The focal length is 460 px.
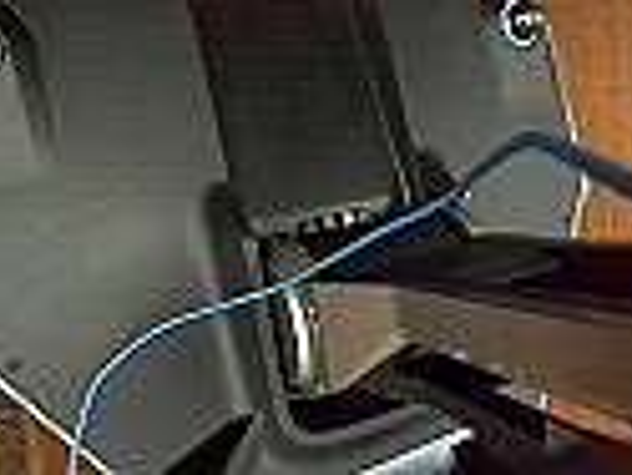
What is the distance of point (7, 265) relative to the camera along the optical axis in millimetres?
338

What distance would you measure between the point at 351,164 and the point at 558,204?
25.5 cm

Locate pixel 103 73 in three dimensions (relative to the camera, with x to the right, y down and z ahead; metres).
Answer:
(-0.170, -0.132, 0.373)

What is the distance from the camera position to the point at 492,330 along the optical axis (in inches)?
7.04

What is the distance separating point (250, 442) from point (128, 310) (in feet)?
0.90

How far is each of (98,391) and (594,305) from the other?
0.33 m

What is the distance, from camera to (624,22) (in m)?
0.98

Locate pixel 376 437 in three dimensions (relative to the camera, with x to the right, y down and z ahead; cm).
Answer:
(5.3, 17.6, 40.2)

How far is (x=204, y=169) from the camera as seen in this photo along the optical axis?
1.267 feet

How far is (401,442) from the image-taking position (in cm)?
41.3

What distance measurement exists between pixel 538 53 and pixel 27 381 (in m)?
0.60

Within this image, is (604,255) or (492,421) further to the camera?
(604,255)

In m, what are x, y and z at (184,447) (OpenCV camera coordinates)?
(-0.102, 0.164, 0.360)

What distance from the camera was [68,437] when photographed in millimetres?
336

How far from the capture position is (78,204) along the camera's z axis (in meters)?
0.36

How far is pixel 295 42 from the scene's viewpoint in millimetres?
472

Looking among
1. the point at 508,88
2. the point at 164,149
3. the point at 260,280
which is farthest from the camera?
the point at 508,88

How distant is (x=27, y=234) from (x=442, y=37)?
43.1cm

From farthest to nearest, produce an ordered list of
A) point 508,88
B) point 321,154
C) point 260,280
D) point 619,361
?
point 508,88 → point 321,154 → point 260,280 → point 619,361

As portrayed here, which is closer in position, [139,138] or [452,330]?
[452,330]

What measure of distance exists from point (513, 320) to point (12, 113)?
0.37 m

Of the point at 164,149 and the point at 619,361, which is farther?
the point at 164,149

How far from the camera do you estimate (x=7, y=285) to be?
1.104 feet
